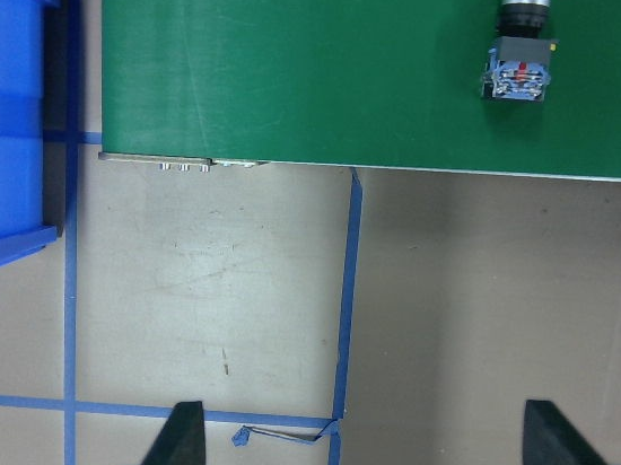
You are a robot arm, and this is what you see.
Operator: Give me the difference in range between point (133, 273) and point (174, 12), the first being farther. Answer in cm. Digits only.
Robot: 10.4
Operator: What depth would a depth sensor at the camera report for point (379, 388)? Answer in cm. Digits only.
Robot: 46.9
Operator: Is the gap between the camera and point (124, 184) smaller than 70 centimetres?
Robot: Yes
Operator: Distance of point (225, 18) from the lens? Answer in cm. Digits only.
Robot: 35.4
Operator: Is point (359, 172) nearer than 68 centimetres to the camera or not?
Robot: Yes
Operator: distance from camera to point (500, 255)? Answer in cm. Digits only.
Robot: 44.6
